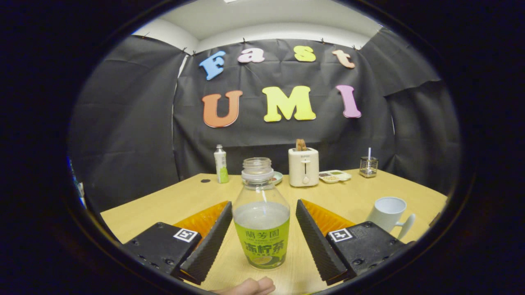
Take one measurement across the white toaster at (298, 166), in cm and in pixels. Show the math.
Actual size: about 12.3 cm
Edge pixels: (288, 167), (318, 166)
Size in the image = sqrt((318 - 288)^2 + (167 - 166)^2) = 30 px
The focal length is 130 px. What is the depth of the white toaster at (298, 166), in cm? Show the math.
Distance from the camera = focal length * actual size / size in the image = 130 * 12.3 / 30 = 53.3 cm
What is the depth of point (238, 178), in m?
0.69
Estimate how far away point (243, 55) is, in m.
0.81
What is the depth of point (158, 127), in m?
0.67
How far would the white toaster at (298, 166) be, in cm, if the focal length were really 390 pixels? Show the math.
Distance from the camera = focal length * actual size / size in the image = 390 * 12.3 / 30 = 159.9 cm
